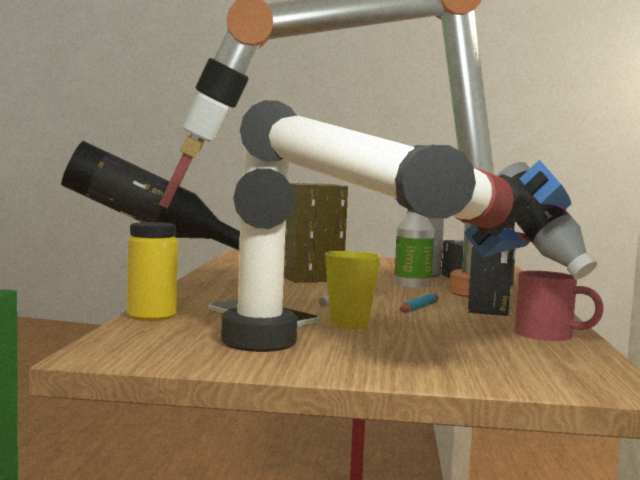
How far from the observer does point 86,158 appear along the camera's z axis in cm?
112.3

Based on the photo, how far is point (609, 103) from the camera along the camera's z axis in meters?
3.986

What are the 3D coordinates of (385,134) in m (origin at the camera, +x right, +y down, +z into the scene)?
(0.369, -0.594, 4.282)

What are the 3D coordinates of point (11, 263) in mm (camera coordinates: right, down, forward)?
(-2007, 153, 4943)

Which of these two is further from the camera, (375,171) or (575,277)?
(575,277)

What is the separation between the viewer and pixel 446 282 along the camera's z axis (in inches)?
53.19

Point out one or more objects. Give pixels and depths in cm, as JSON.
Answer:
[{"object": "box", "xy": [314, 230], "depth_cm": 128.2}, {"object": "jar", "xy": [152, 271], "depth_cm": 94.4}]

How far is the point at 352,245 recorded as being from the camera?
4391mm

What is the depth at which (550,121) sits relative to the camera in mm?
4065

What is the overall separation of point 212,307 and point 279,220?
0.255m

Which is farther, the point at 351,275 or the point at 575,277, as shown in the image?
the point at 351,275

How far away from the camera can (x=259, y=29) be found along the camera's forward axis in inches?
43.26

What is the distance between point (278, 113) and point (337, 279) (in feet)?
0.796

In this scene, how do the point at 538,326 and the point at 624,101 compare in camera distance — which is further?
the point at 624,101

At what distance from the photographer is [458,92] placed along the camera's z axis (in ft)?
3.901

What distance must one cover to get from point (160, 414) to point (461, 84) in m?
2.476

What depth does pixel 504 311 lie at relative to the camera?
1080mm

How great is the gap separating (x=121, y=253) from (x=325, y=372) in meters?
4.173
